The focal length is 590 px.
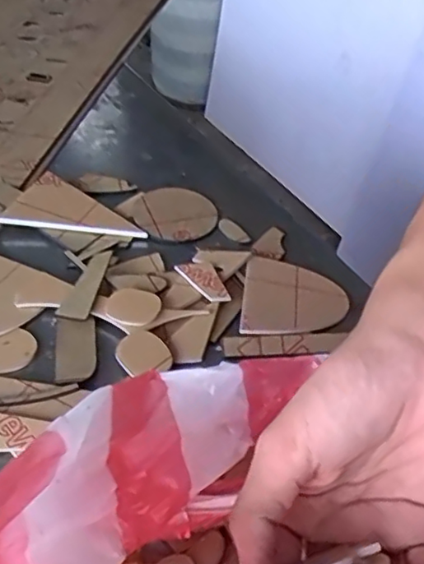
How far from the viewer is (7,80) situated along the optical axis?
673 mm

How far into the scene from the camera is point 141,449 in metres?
0.274

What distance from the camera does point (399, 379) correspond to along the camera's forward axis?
22.2 centimetres

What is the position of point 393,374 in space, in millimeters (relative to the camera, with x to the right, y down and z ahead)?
(68, 35, 222)

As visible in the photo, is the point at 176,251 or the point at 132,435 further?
the point at 176,251

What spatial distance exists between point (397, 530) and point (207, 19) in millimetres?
2129

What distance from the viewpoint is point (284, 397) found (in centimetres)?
29.9

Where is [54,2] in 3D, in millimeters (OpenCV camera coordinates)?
(-223, -397, 857)

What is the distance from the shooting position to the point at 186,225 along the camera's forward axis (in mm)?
500

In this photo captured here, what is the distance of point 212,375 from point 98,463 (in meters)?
0.066

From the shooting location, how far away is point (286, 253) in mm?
481

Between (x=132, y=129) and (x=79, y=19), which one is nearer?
(x=132, y=129)

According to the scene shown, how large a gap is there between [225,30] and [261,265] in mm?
1717

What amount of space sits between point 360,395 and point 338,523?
0.059 meters

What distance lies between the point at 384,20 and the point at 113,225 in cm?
169.9

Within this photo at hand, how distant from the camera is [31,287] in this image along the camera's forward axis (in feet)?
1.417

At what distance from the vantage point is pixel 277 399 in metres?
0.299

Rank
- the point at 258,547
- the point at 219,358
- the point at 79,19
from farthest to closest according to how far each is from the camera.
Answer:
the point at 79,19
the point at 219,358
the point at 258,547

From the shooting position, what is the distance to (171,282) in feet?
1.446

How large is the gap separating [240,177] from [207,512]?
1758 millimetres

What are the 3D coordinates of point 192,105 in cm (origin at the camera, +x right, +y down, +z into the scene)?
(-7.5, -66.1, 225.9)

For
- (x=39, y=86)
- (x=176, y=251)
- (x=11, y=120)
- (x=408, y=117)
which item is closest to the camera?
(x=176, y=251)

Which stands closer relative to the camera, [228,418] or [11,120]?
[228,418]
